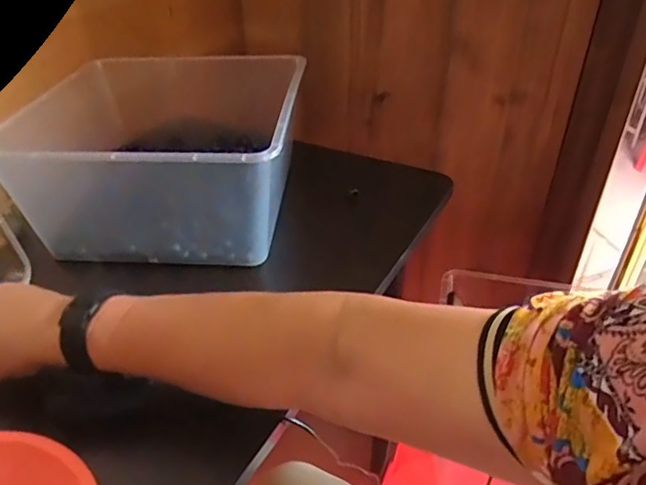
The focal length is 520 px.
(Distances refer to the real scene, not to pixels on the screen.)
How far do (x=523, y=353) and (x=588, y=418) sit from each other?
36 mm

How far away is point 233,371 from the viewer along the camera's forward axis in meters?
0.358

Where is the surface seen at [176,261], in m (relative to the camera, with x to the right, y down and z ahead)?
(-0.161, 0.021, 0.565)

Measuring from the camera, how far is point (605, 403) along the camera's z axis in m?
0.208

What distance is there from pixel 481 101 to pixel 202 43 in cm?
51.1

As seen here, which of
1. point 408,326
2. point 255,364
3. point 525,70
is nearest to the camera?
point 408,326

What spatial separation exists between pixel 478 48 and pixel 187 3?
485 mm

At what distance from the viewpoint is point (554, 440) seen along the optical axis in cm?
22.4

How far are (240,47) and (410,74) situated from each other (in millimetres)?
447

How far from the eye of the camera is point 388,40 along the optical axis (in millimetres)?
699

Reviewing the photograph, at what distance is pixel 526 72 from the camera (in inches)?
26.80

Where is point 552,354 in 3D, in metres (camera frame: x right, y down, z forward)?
(0.100, 0.049, 0.231)

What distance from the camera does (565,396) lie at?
21.9cm

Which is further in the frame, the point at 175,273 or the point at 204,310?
the point at 175,273

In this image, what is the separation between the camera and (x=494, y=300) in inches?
30.22

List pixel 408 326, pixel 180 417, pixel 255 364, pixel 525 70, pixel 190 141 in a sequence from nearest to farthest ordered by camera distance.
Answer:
1. pixel 408 326
2. pixel 255 364
3. pixel 180 417
4. pixel 525 70
5. pixel 190 141

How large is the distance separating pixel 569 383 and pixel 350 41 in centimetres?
59.9

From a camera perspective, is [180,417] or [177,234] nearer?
[180,417]

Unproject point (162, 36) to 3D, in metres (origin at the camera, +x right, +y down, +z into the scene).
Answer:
(-0.266, -0.341, 0.855)

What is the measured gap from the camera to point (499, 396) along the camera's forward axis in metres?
0.241

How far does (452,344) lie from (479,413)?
0.035 meters

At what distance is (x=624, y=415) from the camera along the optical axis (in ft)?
0.660
